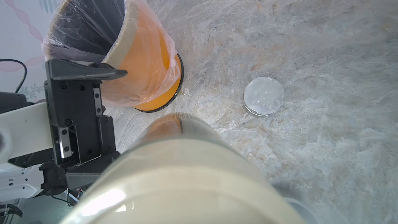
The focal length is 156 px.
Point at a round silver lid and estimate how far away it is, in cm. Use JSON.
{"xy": [263, 95], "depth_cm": 35.2}
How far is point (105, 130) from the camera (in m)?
0.216
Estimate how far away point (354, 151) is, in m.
0.331
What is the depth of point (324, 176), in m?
0.340
